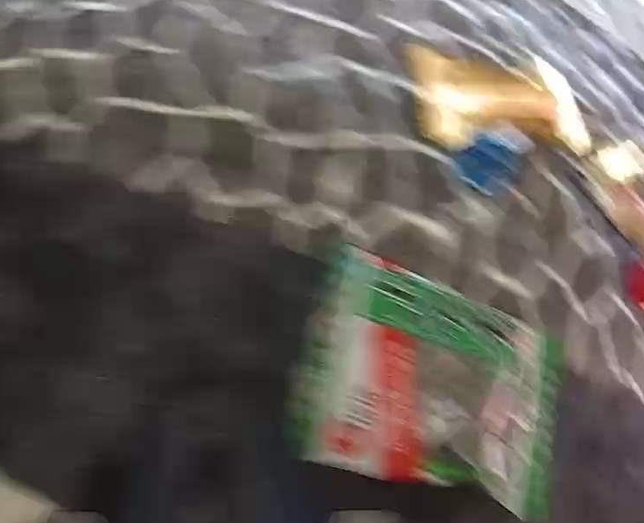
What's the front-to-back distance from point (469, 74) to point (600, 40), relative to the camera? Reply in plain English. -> 8.7 centimeters.
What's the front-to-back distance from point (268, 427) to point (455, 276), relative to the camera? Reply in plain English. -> 4.1 centimeters.
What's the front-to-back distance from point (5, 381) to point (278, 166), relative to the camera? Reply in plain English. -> 5.3 centimeters.
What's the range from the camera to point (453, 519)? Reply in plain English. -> Close to 15.6 centimeters.
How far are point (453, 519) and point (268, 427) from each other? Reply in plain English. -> That's roughly 7.0 centimeters.
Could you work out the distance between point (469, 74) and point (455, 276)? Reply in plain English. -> Just about 8.6 centimeters.
